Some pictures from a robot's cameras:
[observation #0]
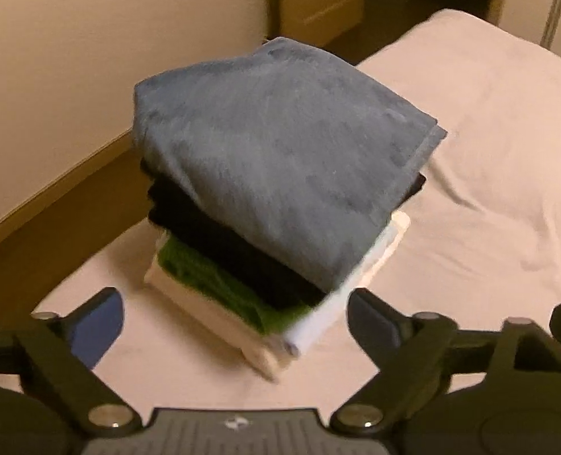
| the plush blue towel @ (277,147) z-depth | 0.388 m |
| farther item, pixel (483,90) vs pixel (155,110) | pixel (483,90) |
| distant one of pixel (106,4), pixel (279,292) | pixel (106,4) |
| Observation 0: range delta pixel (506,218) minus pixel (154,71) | -0.924 m |
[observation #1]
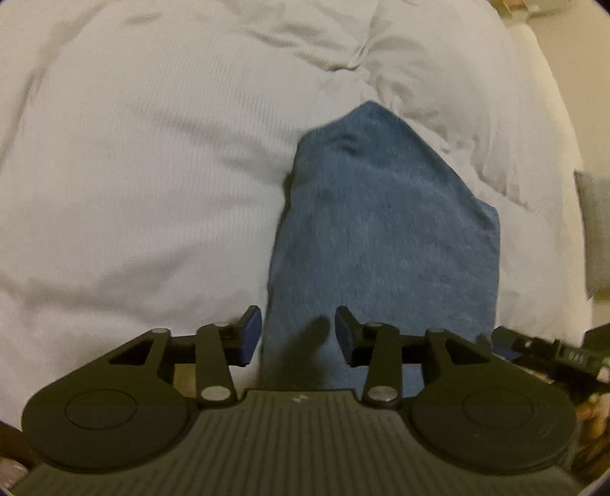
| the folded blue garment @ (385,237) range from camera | 0.202 m |
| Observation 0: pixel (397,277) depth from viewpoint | 0.550 m |
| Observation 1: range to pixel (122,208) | 0.132 m |
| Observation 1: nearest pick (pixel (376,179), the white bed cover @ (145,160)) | the white bed cover @ (145,160) |
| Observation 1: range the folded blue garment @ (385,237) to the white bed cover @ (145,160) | 0.168 m |
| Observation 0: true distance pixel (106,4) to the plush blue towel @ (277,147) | 1.180 m |
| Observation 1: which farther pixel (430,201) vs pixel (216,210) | pixel (430,201) |
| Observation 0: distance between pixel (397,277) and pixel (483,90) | 0.554 m |
